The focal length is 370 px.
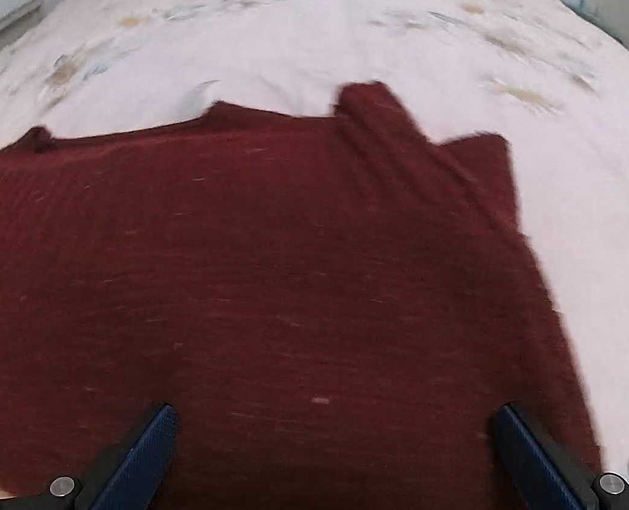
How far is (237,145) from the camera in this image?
176 millimetres

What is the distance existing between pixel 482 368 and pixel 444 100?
21.7 cm

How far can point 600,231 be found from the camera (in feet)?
0.578

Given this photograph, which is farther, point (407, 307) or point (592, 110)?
point (592, 110)

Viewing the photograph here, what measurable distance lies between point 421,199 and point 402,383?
0.244 feet

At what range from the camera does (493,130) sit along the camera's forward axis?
9.15 inches

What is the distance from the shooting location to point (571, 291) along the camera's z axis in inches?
6.02

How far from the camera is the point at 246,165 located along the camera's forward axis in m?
0.166

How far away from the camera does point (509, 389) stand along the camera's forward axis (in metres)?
0.104

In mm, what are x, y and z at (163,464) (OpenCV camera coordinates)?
(-45, 59, 90)

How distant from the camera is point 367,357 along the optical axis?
11.4cm

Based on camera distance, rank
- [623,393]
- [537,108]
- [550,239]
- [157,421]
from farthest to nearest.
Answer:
[537,108] > [550,239] > [623,393] > [157,421]

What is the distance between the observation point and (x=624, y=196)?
19.6cm

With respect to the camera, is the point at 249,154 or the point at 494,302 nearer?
the point at 494,302

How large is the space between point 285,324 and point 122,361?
61mm

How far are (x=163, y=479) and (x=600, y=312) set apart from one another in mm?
200

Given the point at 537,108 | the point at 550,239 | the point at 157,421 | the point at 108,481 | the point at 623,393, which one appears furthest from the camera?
the point at 537,108

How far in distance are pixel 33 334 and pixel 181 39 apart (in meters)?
0.389

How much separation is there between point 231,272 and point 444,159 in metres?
0.103

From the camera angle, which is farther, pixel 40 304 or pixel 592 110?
pixel 592 110

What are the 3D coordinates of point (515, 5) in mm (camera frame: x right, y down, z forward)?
(394, -532, 565)

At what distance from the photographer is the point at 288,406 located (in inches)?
4.16

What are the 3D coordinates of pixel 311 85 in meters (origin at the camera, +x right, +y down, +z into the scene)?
(-0.004, -0.132, 0.271)
